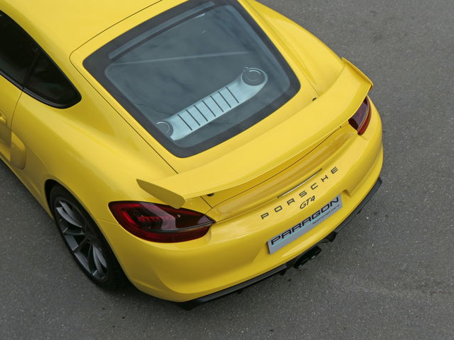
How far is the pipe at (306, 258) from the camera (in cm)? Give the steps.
Endpoints: (294, 267), (320, 247)
True size ≈ 18.4 cm
Size in the image = sqrt((320 - 294)^2 + (267 - 247)^2) = 33 px
Focal length ≈ 990 px
Distance from the camera = focal length * true size / size in the image = 990 * 18.4 / 33 = 552.0 cm
